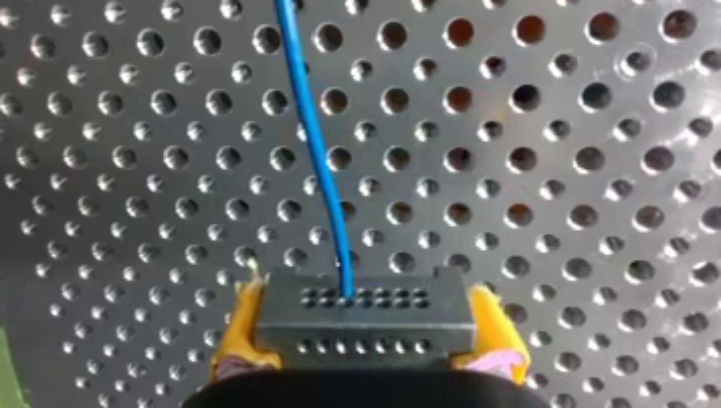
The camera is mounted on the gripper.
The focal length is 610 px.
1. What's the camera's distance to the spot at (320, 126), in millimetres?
Measured from the camera, the spot at (320, 126) is 205 millimetres away.
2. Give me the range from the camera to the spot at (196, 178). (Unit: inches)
The distance from the camera to the spot at (196, 178) is 8.7 inches.
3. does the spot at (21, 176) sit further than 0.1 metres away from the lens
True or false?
true
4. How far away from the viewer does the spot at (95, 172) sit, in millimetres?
From where the picture was taken, the spot at (95, 172) is about 228 millimetres away.
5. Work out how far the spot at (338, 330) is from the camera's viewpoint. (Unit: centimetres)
The depth of the spot at (338, 330) is 10.7 centimetres.
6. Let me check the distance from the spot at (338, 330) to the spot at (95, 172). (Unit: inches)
The estimated distance from the spot at (95, 172) to the spot at (338, 330) is 6.2 inches.
